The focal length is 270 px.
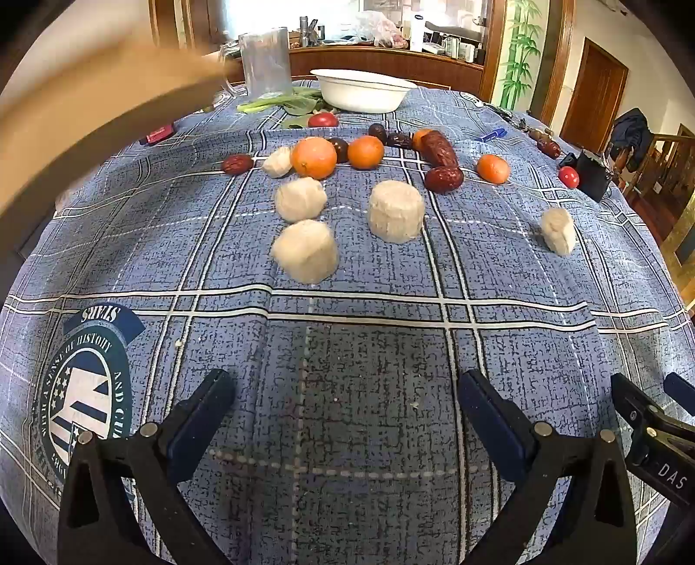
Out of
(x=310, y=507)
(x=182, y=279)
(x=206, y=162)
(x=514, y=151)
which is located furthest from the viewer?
(x=514, y=151)

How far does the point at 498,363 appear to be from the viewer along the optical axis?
115mm

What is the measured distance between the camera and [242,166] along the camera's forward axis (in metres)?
0.214

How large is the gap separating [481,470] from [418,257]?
12.1 cm

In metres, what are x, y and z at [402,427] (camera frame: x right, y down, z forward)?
(0.024, 0.057, 0.100)

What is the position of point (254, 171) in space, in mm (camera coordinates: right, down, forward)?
(-84, -110, 216)

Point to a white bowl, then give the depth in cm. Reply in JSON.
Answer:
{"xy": [362, 89], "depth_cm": 26.2}

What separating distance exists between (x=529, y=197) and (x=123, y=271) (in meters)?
0.359

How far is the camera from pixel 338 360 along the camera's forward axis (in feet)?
0.390

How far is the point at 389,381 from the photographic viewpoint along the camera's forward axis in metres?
0.112

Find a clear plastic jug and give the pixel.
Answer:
(265,62)

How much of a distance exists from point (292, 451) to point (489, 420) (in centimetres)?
7.7

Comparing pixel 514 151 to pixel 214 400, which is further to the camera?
pixel 514 151

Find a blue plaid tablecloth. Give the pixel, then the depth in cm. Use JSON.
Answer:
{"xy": [347, 347], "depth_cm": 12.2}

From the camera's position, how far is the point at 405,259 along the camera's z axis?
0.154 m

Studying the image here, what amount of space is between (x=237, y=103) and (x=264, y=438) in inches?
21.33

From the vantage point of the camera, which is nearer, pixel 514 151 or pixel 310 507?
pixel 310 507

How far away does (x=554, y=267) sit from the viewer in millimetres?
153

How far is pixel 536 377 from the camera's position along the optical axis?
108mm

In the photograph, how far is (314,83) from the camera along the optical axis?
44.0cm
